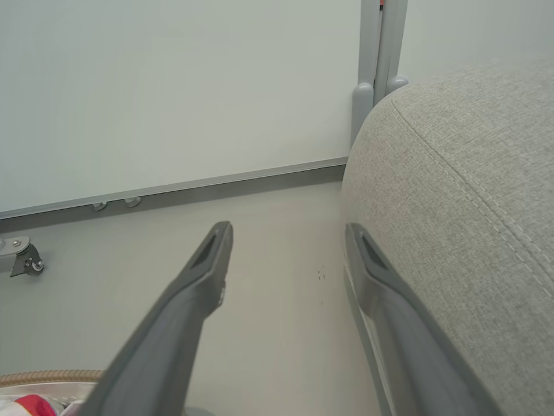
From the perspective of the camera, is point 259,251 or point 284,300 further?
point 259,251

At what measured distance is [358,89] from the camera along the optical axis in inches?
20.99

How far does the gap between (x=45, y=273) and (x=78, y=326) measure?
19.3 cm

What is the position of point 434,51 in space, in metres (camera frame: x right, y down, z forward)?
(0.290, -0.288, 0.512)

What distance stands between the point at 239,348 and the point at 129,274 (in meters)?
0.288

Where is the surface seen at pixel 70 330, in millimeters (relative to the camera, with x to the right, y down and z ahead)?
(-373, 221, 502)

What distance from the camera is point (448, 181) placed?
188mm

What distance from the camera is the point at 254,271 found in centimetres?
54.1

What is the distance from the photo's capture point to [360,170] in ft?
0.961

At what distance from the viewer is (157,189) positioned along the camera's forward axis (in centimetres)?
65.9

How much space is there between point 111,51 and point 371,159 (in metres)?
0.467

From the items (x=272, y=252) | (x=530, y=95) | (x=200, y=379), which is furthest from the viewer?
(x=272, y=252)

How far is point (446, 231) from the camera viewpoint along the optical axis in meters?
0.176

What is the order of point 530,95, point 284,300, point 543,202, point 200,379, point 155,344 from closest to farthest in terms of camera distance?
point 155,344, point 543,202, point 530,95, point 200,379, point 284,300

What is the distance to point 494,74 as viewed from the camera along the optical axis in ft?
0.759

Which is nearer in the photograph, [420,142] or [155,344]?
[155,344]

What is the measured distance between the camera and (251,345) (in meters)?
0.443

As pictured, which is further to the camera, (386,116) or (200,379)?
(200,379)

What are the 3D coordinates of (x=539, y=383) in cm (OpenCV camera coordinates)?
(11.3, 7.6, 11.6)

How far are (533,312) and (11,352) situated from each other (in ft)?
2.371

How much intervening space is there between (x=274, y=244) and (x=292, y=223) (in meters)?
0.068

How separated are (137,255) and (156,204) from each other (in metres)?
0.160

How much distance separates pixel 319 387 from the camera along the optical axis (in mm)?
389
